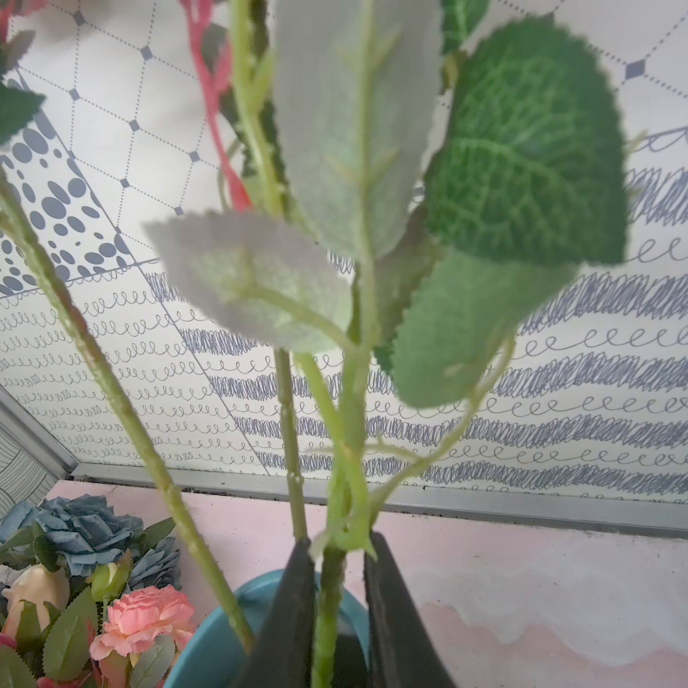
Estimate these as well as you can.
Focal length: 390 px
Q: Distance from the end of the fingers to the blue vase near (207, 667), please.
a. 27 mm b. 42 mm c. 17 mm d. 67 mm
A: d. 67 mm
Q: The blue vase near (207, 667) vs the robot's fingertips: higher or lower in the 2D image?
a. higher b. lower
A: b. lower
